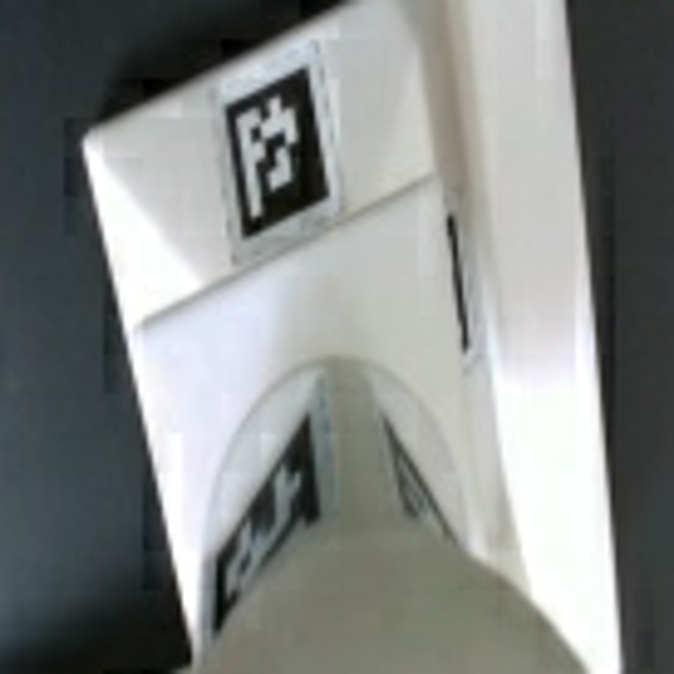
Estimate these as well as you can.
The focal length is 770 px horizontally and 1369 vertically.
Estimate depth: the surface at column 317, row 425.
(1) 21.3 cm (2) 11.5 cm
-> 2
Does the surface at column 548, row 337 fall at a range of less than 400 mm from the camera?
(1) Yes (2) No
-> 1
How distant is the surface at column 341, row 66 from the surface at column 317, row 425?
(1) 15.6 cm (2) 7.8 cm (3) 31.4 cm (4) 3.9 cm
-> 2
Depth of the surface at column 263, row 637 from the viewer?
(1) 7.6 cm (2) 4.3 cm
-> 1
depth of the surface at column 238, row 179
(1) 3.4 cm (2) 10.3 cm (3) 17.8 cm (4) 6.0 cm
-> 3
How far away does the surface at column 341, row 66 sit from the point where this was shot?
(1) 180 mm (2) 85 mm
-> 1
